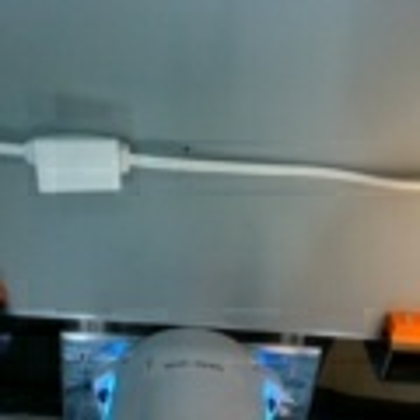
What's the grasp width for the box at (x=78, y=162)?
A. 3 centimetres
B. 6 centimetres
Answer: A
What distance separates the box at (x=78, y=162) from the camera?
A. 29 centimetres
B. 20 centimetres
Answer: A
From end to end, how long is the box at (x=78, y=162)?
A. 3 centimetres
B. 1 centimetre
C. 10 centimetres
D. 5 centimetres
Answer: D
